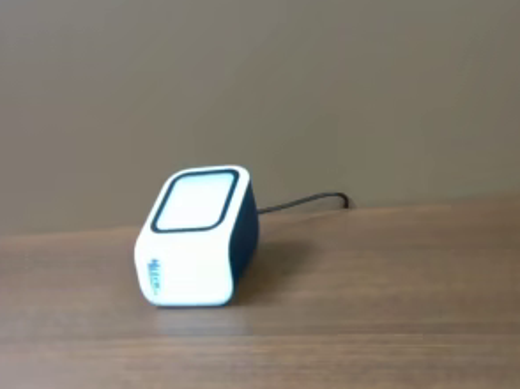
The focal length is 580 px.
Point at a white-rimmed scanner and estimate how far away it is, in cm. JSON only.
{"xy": [198, 237], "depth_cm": 48.4}
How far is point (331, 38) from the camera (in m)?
0.561
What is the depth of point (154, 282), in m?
0.499
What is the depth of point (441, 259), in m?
0.509
